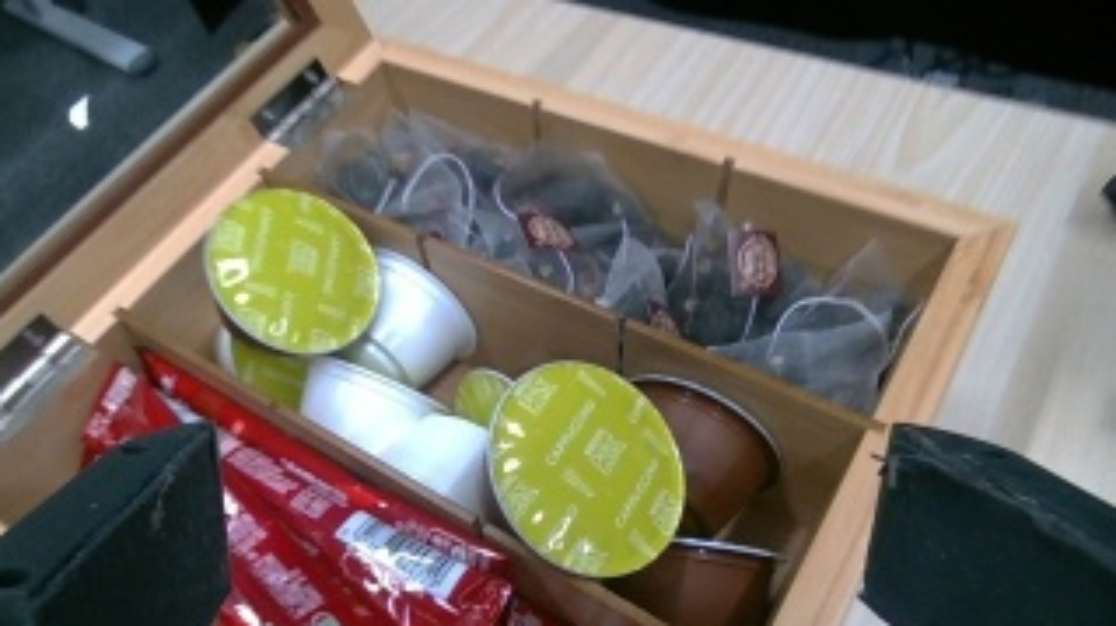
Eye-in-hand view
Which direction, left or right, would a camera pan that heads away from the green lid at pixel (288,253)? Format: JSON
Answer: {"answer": "right"}
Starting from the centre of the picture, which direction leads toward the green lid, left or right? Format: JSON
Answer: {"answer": "left"}
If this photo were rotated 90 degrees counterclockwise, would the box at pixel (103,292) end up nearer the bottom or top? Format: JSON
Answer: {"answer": "bottom"}
